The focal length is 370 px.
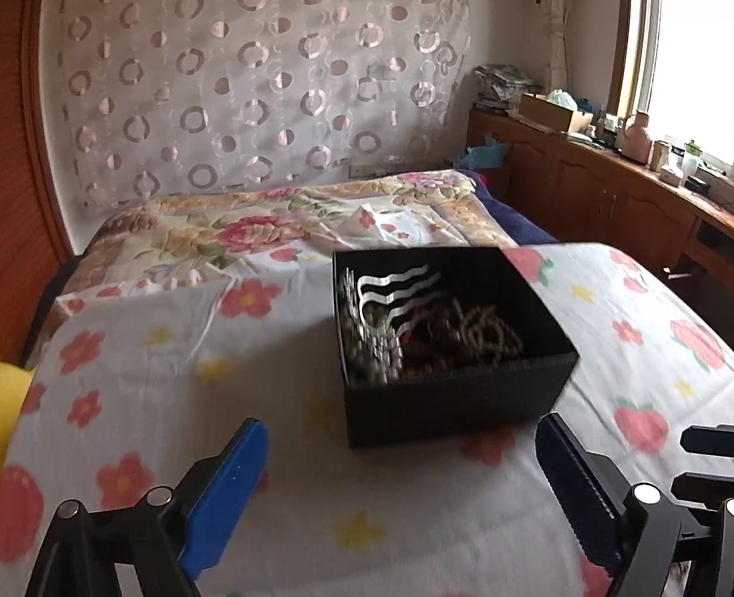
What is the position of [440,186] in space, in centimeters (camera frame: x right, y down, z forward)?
(25.7, -40.2, 124.4)

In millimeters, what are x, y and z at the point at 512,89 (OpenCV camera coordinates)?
(788, -1203, 1697)

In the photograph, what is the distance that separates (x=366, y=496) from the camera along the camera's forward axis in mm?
168

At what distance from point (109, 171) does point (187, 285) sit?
141.3 centimetres

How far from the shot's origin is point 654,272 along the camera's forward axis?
3.467 ft

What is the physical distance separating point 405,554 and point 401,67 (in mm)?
2096

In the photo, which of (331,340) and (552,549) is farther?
(331,340)

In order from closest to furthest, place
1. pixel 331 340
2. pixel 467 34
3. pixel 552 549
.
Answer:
1. pixel 552 549
2. pixel 331 340
3. pixel 467 34

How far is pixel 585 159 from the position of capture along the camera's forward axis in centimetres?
128.4

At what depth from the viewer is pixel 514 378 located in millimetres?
168

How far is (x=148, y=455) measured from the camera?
179 millimetres

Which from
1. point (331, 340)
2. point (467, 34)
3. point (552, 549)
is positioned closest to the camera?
point (552, 549)

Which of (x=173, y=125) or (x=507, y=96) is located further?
(x=507, y=96)

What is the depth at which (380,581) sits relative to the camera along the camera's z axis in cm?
13.0

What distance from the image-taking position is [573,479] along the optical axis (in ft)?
0.24

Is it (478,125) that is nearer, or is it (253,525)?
(253,525)

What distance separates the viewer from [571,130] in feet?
4.54

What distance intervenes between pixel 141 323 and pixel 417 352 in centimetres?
23.7

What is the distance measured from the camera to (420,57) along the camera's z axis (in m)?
1.68

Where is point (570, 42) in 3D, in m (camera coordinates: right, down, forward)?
(1.113, -1.514, 1.473)

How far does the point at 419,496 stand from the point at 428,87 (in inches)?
83.19

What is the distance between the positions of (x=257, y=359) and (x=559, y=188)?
165.9cm

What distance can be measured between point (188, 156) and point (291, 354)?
1.85m
